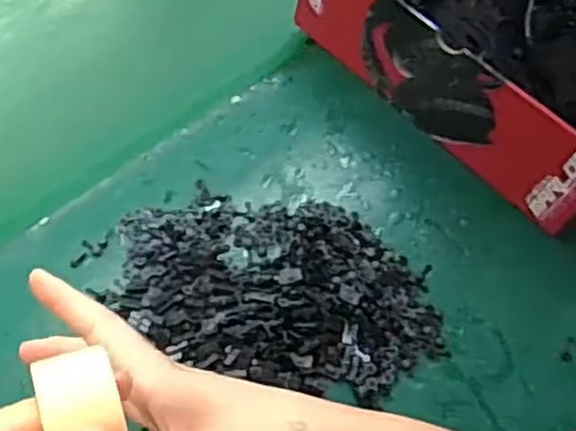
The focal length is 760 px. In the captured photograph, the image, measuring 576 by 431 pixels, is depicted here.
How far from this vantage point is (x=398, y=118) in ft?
1.826

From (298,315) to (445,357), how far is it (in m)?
0.093

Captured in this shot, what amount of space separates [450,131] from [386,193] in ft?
0.207

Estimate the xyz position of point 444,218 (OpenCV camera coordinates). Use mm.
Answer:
(101, 1, 524)

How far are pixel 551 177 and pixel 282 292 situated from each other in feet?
0.587

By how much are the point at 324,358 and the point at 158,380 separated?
0.534 feet

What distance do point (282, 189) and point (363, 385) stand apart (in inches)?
5.44

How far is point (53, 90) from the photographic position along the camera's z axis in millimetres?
540

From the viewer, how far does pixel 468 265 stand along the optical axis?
513 millimetres

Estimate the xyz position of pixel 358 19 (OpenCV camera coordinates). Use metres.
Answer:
(0.047, -0.134, 0.523)

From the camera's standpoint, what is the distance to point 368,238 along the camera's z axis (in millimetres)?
499

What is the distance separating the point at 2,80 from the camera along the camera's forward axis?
54.0cm

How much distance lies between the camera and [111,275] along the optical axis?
0.468 metres

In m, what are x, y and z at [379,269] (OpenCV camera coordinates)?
(0.055, 0.033, 0.489)

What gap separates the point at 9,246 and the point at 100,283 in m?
0.067

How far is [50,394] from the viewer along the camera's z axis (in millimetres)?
242

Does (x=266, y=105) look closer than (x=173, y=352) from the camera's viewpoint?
No

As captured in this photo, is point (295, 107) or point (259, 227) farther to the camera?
point (295, 107)

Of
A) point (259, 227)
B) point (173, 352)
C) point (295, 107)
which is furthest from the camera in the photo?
point (295, 107)

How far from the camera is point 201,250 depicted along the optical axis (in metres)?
0.478

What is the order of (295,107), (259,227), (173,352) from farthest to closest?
(295,107) > (259,227) > (173,352)

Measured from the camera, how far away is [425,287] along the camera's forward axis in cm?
49.4
